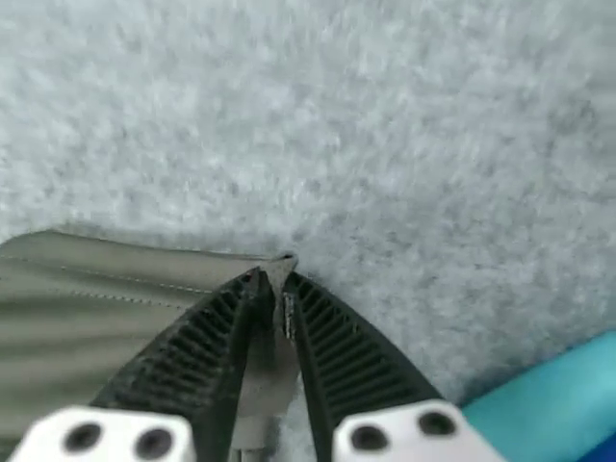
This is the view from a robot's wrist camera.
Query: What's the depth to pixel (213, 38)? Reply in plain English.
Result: Approximately 0.131 meters.
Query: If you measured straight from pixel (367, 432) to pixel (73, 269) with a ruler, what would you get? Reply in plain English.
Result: Approximately 0.101 meters.
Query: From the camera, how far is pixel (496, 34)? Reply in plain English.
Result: 0.130 meters from the camera.
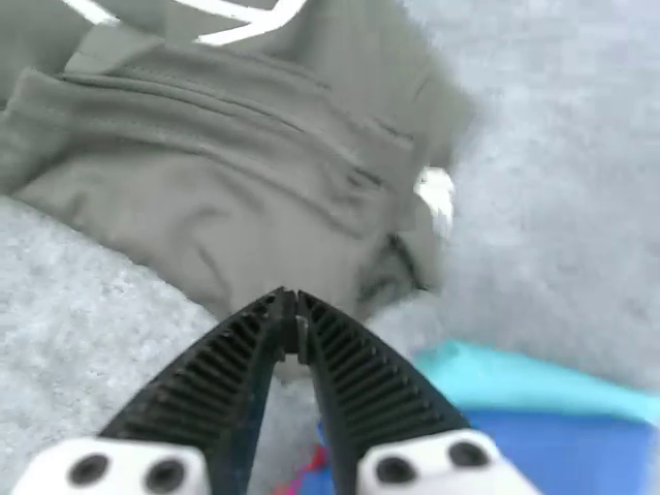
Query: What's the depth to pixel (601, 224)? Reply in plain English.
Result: Approximately 0.194 meters.
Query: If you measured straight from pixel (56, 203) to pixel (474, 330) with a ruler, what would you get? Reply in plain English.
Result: Approximately 0.177 meters.
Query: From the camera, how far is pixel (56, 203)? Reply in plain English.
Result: 0.166 meters from the camera.
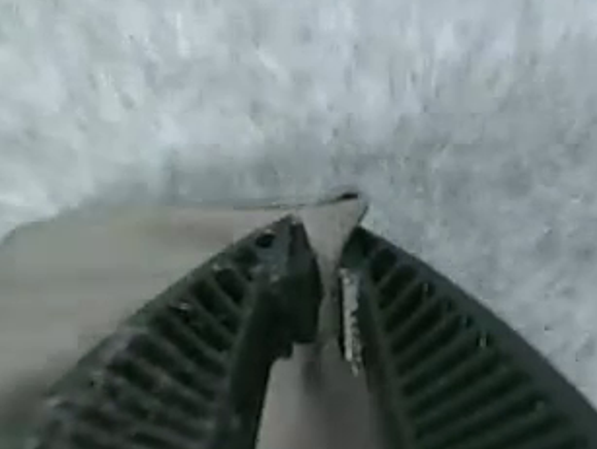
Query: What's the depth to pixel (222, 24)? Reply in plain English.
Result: Approximately 0.171 meters.
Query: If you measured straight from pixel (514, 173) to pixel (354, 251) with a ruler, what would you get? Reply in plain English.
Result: Approximately 0.058 meters.
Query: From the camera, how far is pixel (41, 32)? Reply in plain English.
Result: 0.175 meters from the camera.
